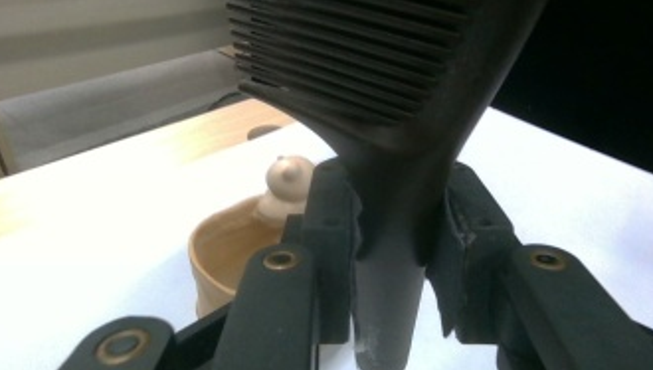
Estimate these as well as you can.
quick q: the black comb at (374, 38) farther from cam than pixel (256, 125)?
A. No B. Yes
A. No
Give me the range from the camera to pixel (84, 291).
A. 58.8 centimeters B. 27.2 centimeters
B. 27.2 centimeters
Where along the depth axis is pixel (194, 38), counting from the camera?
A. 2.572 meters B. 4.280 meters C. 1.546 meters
C. 1.546 meters
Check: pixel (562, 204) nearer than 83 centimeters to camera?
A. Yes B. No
A. Yes
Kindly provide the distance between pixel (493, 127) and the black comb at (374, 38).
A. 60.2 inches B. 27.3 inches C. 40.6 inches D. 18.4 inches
D. 18.4 inches
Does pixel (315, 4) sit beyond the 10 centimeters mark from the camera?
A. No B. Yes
A. No
